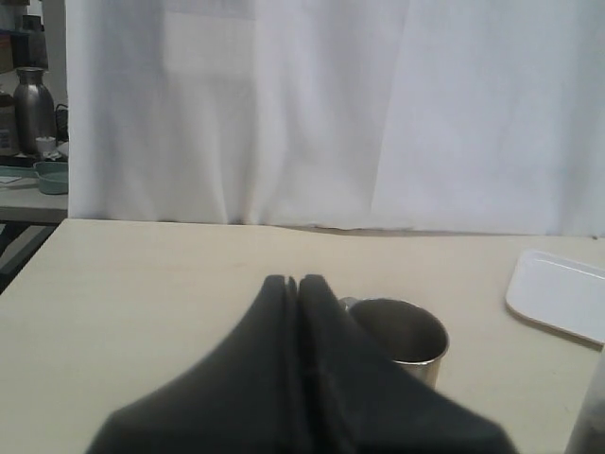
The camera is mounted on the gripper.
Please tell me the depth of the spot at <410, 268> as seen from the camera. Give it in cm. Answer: That's 61.9 cm.
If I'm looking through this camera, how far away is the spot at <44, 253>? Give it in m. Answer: It's roughly 0.577 m from the lens.
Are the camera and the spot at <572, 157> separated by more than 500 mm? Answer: Yes.
